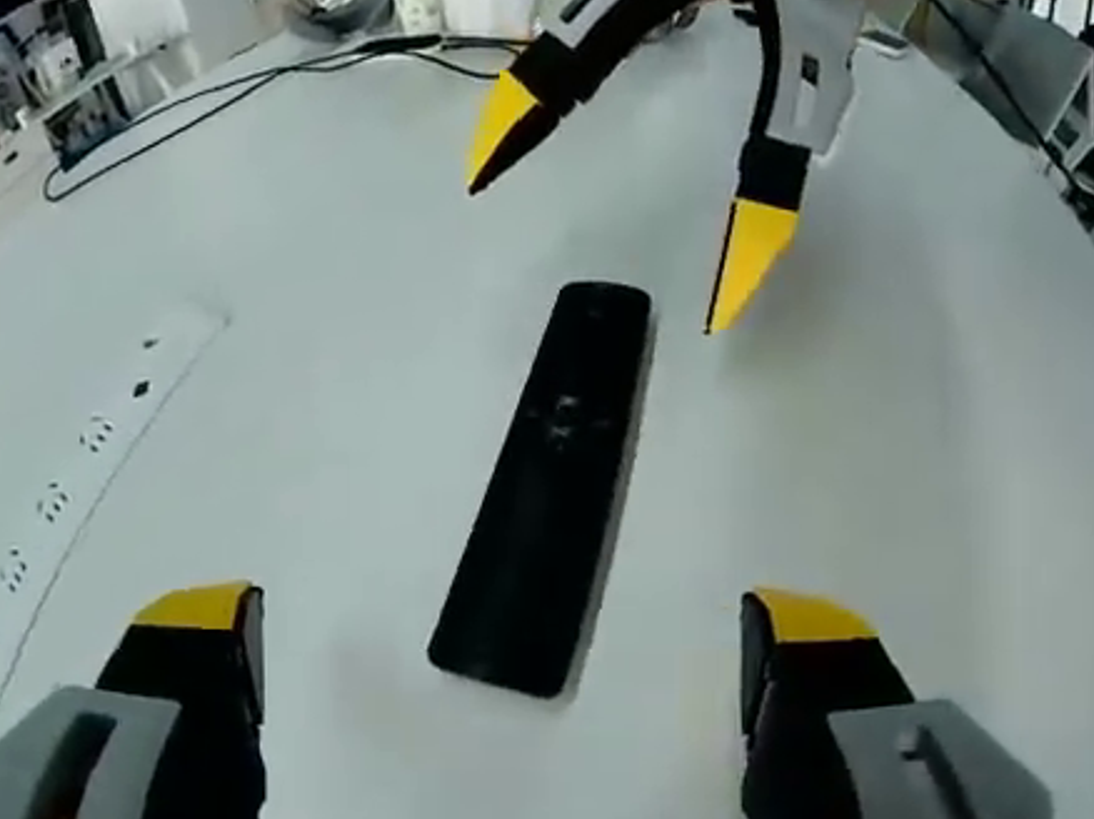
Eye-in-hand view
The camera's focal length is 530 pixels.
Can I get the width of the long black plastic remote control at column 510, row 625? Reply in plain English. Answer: The long black plastic remote control at column 510, row 625 has a width of 3.9 centimetres.
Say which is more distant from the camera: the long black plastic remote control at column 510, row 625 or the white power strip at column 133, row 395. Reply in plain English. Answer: Between the long black plastic remote control at column 510, row 625 and the white power strip at column 133, row 395, the more distant from the lens is the white power strip.
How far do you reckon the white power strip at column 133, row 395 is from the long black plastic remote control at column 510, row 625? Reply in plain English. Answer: The 3D distance between the white power strip at column 133, row 395 and the long black plastic remote control at column 510, row 625 comes to 21.7 centimetres.
